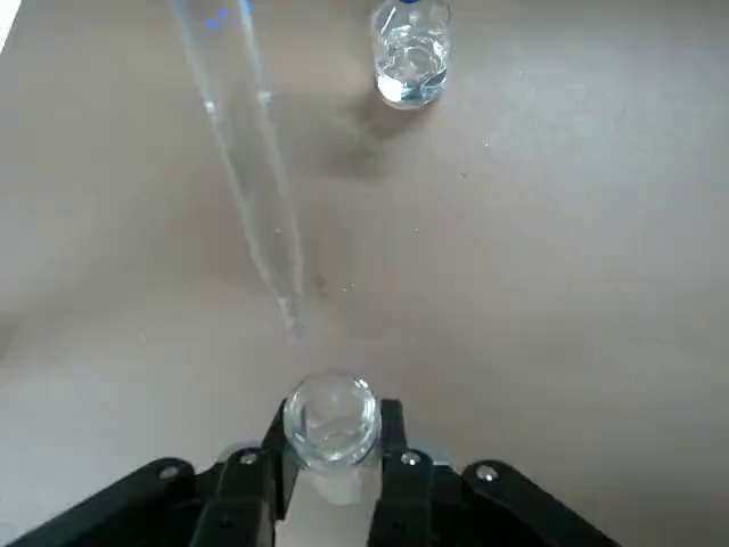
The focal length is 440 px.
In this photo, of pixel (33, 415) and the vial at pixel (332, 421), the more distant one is pixel (33, 415).
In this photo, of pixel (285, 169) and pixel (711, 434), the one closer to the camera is pixel (711, 434).
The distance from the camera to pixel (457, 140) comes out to 34.2 cm.
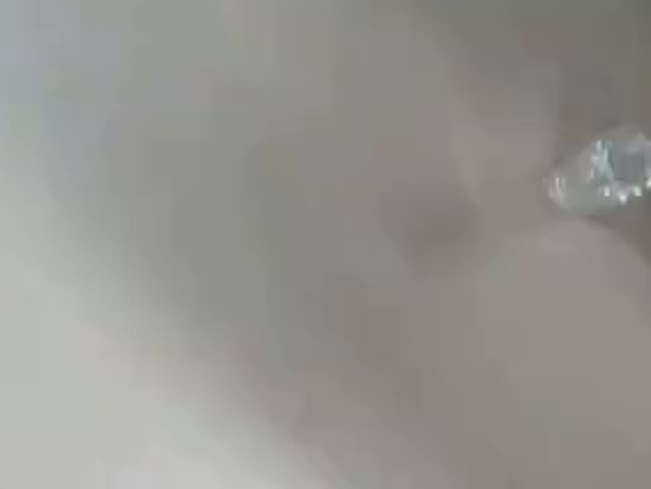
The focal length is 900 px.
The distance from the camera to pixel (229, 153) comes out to 40.0 cm.
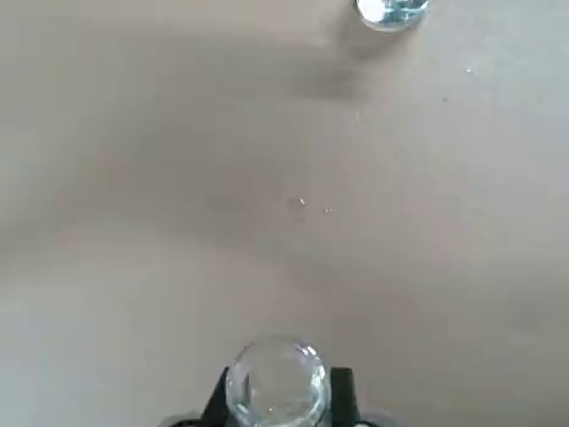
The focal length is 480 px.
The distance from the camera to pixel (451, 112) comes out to 34.5 cm.
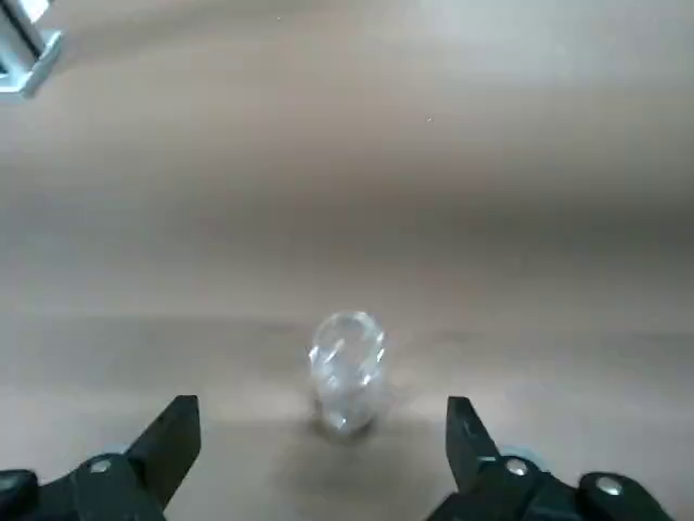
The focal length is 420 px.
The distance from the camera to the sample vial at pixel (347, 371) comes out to 20.4 cm.
